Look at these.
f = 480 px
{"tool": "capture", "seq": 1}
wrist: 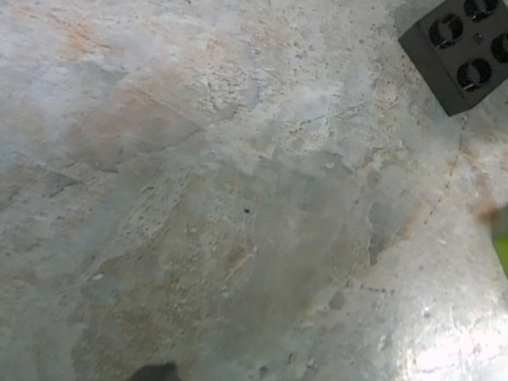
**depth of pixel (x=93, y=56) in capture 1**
16.0 cm

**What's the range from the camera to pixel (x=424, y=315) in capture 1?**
16.0 cm

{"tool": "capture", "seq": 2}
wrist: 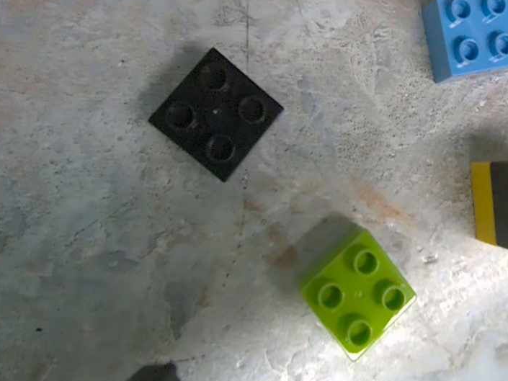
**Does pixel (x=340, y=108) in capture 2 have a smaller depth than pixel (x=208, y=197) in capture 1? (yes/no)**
no

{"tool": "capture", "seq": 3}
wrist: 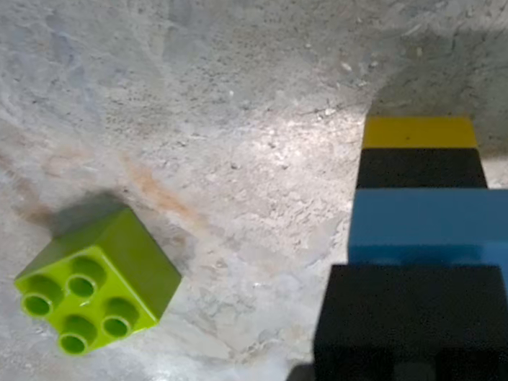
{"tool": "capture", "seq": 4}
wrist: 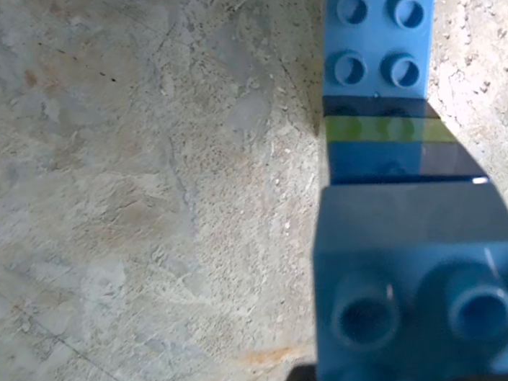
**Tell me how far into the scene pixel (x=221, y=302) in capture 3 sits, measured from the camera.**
19.2 cm

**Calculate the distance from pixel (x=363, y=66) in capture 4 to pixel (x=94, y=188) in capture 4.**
13.1 cm

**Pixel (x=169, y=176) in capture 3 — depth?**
16.9 cm

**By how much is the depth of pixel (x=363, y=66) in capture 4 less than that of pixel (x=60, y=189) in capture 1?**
3.1 cm

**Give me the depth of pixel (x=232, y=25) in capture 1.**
15.9 cm

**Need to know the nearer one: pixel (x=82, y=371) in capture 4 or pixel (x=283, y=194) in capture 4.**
pixel (x=283, y=194) in capture 4

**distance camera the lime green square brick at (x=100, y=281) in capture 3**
16.7 cm

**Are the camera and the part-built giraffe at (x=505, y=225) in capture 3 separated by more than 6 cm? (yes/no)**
yes

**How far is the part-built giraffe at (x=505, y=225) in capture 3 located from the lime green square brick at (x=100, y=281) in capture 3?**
12.1 cm

